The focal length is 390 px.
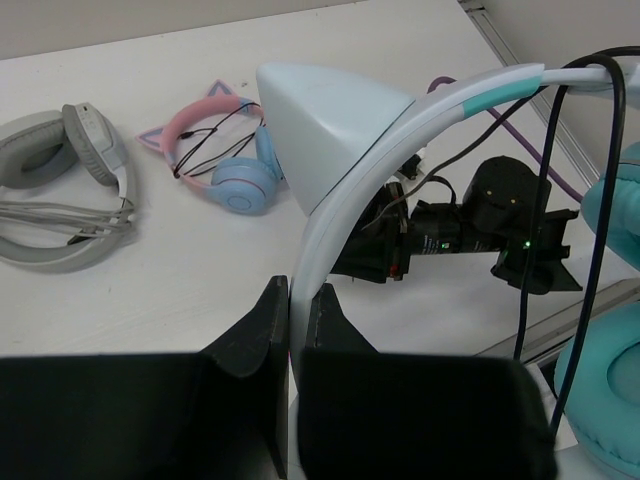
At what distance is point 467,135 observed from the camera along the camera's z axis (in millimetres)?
711

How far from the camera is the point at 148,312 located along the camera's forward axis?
1.674ft

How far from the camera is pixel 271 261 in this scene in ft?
1.847

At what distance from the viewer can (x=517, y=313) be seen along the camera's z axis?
0.598 meters

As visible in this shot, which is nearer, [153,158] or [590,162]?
[153,158]

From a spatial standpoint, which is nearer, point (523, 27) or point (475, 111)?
point (475, 111)

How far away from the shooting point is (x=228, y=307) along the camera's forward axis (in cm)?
52.9

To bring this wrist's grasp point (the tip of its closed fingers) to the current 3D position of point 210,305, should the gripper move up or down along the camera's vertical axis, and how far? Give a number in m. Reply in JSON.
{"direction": "down", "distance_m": 0.066}

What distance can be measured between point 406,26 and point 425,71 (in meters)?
0.119

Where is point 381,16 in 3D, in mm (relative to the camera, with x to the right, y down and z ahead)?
(124, -459, 788)

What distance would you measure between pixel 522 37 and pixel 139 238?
0.868 metres

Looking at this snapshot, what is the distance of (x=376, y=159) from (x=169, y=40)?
71.2 cm

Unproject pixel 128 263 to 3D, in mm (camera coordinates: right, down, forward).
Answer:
(-259, 27, 529)

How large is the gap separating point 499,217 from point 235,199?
1.089ft

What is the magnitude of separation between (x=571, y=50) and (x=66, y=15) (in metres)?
0.888

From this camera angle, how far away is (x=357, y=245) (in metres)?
0.427

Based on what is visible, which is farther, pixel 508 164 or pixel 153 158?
pixel 153 158

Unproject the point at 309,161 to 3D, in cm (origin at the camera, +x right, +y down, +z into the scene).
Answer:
(-0.3, -2.5, 12.1)

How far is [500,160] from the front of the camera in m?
0.375

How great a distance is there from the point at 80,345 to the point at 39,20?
1.591ft

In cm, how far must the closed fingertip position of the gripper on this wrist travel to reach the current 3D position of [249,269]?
41.5

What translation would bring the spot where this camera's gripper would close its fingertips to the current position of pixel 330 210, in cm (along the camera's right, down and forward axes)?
(0.9, -2.6, -3.3)

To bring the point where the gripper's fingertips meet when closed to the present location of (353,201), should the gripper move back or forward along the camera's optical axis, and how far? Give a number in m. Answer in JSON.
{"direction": "back", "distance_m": 0.034}

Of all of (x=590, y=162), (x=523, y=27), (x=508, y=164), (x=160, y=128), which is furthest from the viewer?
(x=523, y=27)

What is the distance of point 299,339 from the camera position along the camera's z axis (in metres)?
0.116

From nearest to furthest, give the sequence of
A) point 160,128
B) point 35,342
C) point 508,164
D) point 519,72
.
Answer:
point 519,72 < point 508,164 < point 35,342 < point 160,128

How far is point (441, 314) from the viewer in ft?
1.890
